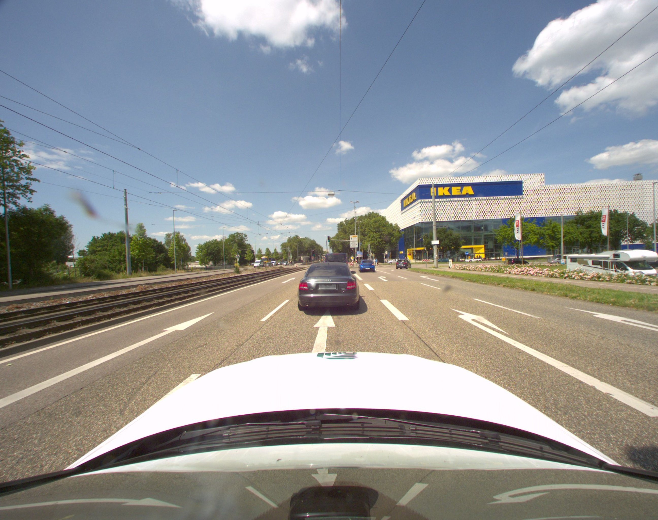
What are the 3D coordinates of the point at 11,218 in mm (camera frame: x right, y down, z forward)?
(-27853, -3428, 21304)

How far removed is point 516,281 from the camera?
12582mm

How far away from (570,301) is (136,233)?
1927 inches

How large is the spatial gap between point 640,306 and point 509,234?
85689 millimetres

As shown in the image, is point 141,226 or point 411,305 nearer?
point 411,305

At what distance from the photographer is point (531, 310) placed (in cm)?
685

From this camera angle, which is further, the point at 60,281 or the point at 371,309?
the point at 60,281

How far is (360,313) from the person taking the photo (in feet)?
22.5

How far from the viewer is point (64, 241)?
1018 inches

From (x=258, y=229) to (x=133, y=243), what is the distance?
65.7ft

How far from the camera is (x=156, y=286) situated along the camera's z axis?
57.2 ft

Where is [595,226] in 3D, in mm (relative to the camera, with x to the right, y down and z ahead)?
(81211, -9897, 76283)

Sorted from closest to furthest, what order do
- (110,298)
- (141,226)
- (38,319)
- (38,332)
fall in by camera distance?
(38,332) → (38,319) → (110,298) → (141,226)

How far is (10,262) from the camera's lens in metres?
20.4

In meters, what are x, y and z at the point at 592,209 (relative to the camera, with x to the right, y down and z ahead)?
(83.18, -15.46, 79.25)

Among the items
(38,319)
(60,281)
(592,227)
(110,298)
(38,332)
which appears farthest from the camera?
(592,227)

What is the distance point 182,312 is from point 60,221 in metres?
27.8

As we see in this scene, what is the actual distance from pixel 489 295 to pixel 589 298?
9.34 feet

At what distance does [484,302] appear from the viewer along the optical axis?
8.22 m

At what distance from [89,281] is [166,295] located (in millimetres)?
23751

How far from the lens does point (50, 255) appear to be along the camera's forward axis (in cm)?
2383

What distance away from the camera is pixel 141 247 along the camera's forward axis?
38.3 meters

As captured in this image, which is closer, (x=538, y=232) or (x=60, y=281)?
(x=60, y=281)
